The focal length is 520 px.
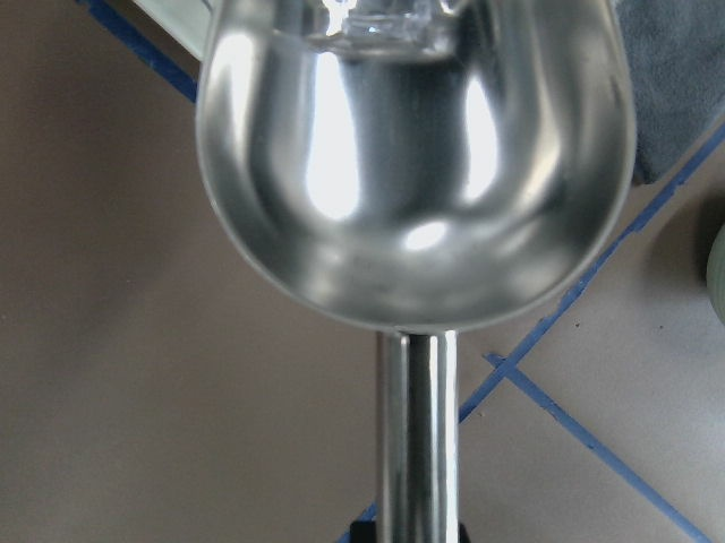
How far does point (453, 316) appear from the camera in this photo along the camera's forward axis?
125mm

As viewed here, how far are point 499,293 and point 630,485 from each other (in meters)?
0.40

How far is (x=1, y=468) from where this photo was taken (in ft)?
1.01

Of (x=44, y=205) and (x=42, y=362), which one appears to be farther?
(x=42, y=362)

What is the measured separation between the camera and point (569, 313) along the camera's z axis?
373mm

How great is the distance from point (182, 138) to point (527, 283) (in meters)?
0.22

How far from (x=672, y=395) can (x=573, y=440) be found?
90 millimetres

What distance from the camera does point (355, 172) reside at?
0.441 ft

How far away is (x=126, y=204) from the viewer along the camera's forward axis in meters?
0.29

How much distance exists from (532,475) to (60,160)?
1.262 ft

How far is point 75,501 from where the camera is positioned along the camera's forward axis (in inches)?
12.79

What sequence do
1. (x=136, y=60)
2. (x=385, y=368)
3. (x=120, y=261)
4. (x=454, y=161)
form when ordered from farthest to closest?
(x=120, y=261), (x=136, y=60), (x=454, y=161), (x=385, y=368)

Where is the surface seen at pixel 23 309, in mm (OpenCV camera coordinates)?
(-188, 22, 289)

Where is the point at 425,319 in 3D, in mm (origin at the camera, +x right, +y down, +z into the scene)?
(15, 12, 124)

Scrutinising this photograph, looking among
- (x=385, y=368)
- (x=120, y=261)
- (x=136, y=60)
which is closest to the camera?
(x=385, y=368)

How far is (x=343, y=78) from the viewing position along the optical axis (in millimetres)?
138

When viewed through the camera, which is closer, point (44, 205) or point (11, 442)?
point (44, 205)

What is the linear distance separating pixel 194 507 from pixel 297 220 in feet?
0.94

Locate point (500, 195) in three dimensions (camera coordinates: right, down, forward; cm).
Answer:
(3.5, -1.9, 13.6)

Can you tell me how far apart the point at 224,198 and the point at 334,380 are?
23.0 centimetres

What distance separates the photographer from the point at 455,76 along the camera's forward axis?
0.14 metres

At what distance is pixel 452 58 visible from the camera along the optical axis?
143 mm
